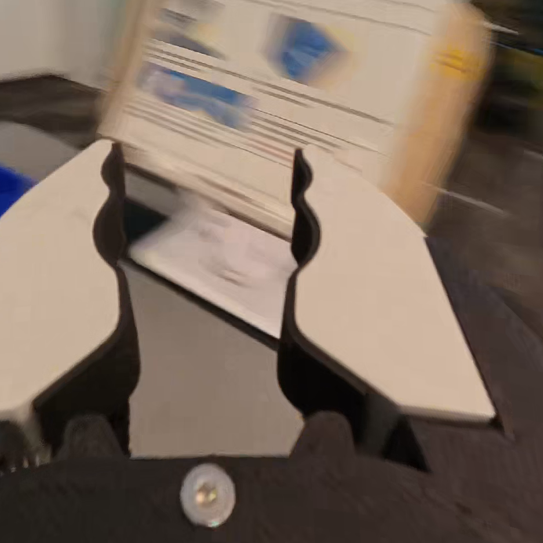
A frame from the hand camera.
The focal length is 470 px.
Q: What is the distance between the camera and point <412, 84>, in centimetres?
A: 36.9
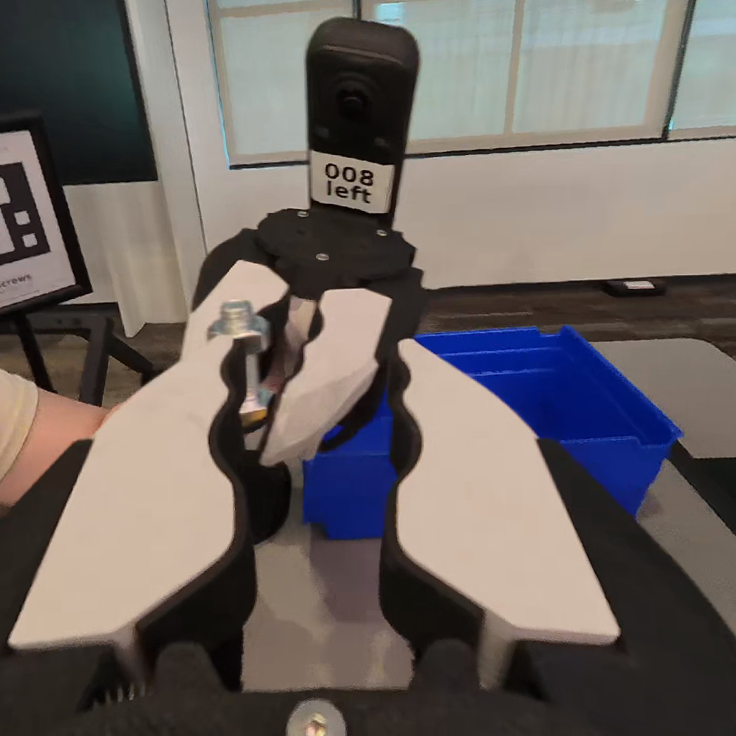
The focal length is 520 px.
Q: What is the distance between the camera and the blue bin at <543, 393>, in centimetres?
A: 62.4
